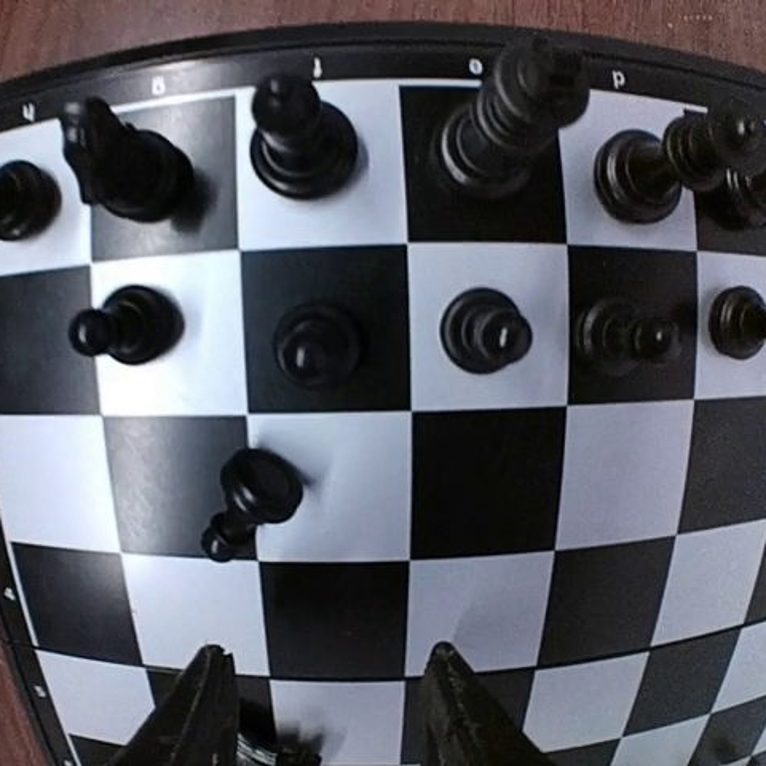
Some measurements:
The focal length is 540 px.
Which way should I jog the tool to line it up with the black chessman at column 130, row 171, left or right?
Left
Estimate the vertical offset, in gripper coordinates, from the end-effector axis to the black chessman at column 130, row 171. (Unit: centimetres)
Up 9 centimetres
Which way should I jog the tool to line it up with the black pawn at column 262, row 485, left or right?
Left
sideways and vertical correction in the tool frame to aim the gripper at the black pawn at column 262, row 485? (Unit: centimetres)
Left 1 centimetre / up 3 centimetres
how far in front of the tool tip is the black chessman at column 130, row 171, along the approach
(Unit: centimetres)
3 centimetres
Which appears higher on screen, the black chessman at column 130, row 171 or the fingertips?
The black chessman at column 130, row 171
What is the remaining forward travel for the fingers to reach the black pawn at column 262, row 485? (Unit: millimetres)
20 millimetres
